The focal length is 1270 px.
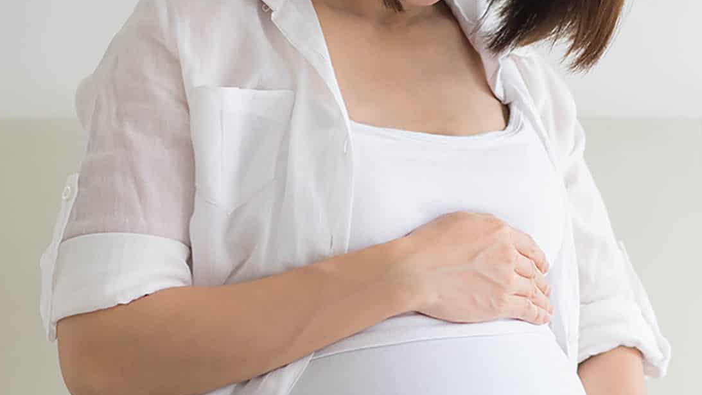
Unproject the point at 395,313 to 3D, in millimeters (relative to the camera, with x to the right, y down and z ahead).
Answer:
(31, 80, 880)

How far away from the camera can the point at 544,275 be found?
1.00 metres

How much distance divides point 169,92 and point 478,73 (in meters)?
0.31

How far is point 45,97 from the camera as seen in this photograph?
1737 mm

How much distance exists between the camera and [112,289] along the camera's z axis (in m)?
0.86

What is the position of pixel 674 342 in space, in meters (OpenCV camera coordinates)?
(0.40, 0.18, 1.53)

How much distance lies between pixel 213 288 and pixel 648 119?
0.88 meters

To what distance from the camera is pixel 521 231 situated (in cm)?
99

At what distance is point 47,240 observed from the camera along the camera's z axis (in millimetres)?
1588

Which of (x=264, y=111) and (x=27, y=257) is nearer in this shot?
(x=264, y=111)

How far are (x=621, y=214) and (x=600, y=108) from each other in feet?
0.66

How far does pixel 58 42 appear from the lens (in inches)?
68.4

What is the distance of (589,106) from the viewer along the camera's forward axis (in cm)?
170

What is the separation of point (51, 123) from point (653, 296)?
2.55 ft

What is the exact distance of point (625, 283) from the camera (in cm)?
114

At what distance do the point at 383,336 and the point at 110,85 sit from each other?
27 centimetres

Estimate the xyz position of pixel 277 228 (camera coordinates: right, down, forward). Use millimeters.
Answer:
(-51, 22, 916)

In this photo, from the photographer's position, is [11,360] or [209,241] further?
[11,360]

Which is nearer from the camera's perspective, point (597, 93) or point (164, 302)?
point (164, 302)

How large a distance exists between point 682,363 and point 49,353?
30.0 inches

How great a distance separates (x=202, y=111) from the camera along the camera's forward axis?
36.0 inches
